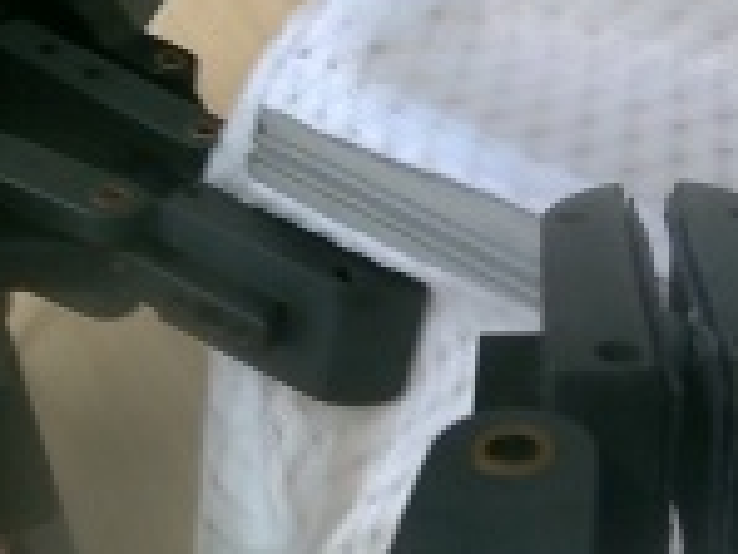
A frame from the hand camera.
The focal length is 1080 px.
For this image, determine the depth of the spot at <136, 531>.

Maybe 0.290 metres.

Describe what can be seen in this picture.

Dark robotic gripper parts come in from the left and the right over a white, textured cloth. Between them lies a long, flat grey object with lines running along its length. A tan surface shows at the left, and the picture is rather blurry.

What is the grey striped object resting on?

It is resting on a white, textured piece of fabric.

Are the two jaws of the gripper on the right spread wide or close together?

Close together

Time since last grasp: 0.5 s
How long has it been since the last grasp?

0.5 s

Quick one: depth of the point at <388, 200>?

0.145 metres or so.

